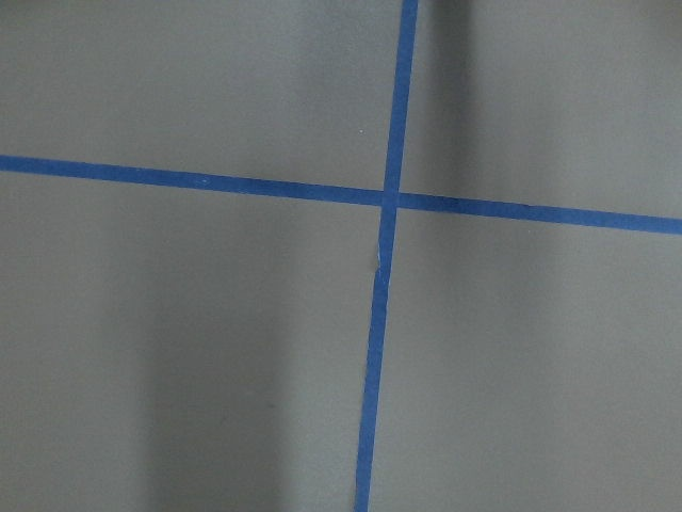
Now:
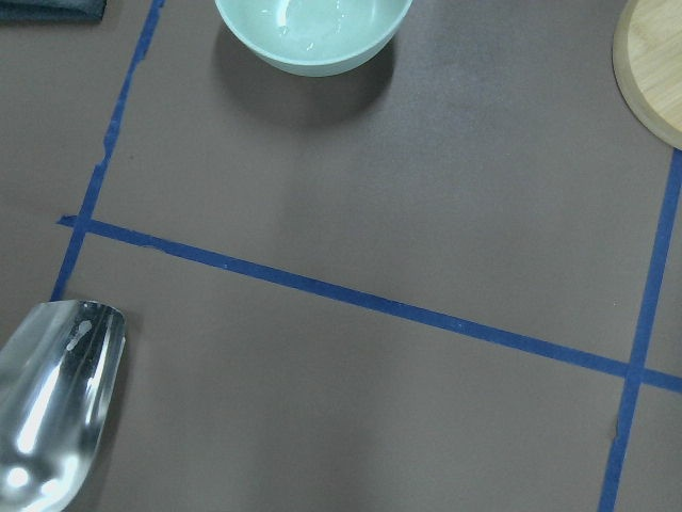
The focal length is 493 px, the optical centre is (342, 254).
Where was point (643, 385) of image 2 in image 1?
[399, 210]
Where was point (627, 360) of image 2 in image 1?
[381, 187]
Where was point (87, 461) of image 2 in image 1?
out of view
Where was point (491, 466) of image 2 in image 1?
[258, 319]
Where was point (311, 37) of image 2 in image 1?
out of view
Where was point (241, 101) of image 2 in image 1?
out of view
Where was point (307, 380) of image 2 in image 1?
[52, 267]
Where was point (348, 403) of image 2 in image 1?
[100, 283]
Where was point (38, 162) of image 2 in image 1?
out of view
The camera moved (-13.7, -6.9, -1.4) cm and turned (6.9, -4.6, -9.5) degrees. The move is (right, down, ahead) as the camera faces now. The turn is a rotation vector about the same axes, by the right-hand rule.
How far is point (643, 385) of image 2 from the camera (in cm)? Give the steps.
Match in image 1: (399, 210)
Lens distortion: small
With the camera's turn undone = (399, 210) rotated by (-6.9, 4.6, 9.5) degrees = (441, 282)
Parallax in x = 441 − 643 = -202 px
Pixels from centre = 441 − 342 = 99 px
Depth = (focal length × move right − pixels from centre × move ahead) / parallax = (493 × (-13.7) − 99 × (-1.4)) / (-202) = (-6754.1 − (-138.6)) / (-202) = -6615.5 / (-202) = 32.8 cm
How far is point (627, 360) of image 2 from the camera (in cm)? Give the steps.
Match in image 1: (381, 187)
Lens distortion: small
With the camera's turn undone = (381, 187) rotated by (-6.9, 4.6, 9.5) degrees = (426, 257)
Parallax in x = 426 − 627 = -201 px
Pixels from centre = 426 − 342 = 84 px
Depth = (focal length × move right − pixels from centre × move ahead) / parallax = (493 × (-13.7) − 84 × (-1.4)) / (-201) = (-6754.1 − (-117.6)) / (-201) = -6636.5 / (-201) = 33.0 cm
